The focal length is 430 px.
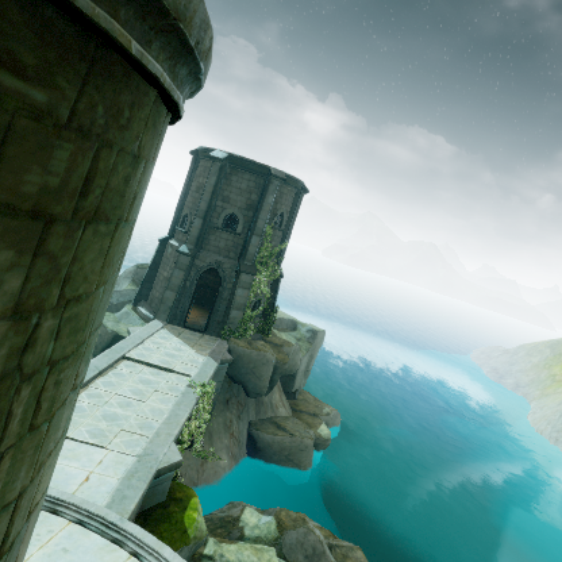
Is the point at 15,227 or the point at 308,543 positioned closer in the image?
the point at 15,227

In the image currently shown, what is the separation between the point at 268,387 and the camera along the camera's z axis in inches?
1014

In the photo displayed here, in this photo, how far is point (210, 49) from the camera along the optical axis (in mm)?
2607

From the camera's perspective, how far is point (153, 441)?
13.2 meters

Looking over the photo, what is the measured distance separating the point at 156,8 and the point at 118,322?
23484 mm

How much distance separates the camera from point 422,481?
4046 cm

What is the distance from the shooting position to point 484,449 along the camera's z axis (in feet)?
145

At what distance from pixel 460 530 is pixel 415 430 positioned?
14.1m

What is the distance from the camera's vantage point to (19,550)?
127 inches

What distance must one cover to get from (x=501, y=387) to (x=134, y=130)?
219 ft

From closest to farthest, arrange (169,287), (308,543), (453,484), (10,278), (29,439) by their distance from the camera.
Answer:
(10,278) → (29,439) → (308,543) → (169,287) → (453,484)

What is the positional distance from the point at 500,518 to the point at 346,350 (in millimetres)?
39950

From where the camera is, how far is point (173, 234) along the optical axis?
26.6m

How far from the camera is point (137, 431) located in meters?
13.8

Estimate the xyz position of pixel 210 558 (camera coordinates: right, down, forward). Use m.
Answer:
(-1.68, 6.98, 12.33)

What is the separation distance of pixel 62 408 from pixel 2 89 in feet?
6.64

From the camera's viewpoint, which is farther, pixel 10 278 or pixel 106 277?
pixel 106 277

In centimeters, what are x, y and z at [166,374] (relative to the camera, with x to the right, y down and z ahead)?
(-435, 355, 1834)

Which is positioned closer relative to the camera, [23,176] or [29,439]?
[23,176]

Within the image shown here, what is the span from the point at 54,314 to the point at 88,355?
92cm

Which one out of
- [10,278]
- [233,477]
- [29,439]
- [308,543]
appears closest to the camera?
[10,278]

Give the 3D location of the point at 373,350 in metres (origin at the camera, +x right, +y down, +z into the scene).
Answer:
(16.25, 11.55, 74.59)

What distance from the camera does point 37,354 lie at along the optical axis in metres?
2.27
